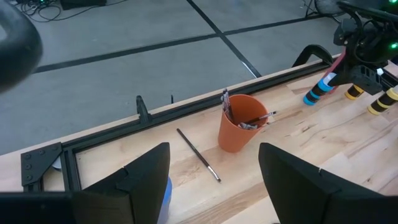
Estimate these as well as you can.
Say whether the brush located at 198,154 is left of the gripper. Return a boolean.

true

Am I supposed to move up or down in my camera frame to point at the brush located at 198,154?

down

